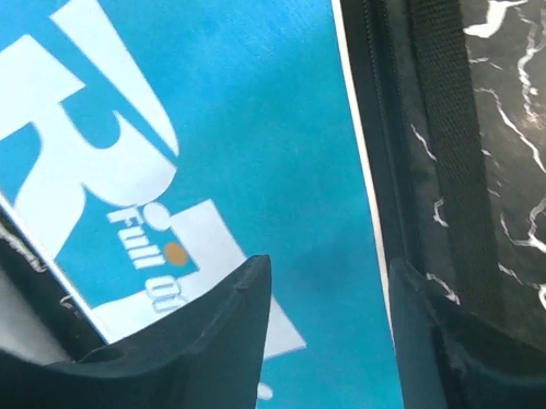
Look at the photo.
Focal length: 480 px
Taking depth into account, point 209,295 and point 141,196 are 4.9 inches apart.
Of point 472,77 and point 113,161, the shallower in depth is point 472,77.
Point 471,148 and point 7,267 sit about 9.9 inches from each other.
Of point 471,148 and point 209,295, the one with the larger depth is point 471,148.
